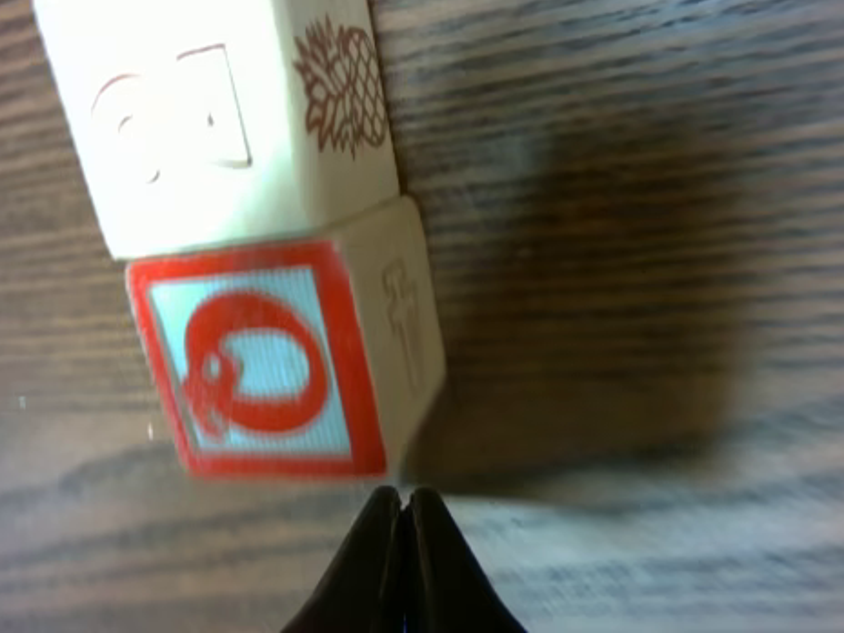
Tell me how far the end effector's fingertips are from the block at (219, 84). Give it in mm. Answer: 69 millimeters
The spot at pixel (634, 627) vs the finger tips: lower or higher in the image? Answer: lower
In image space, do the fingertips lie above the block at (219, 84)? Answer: no
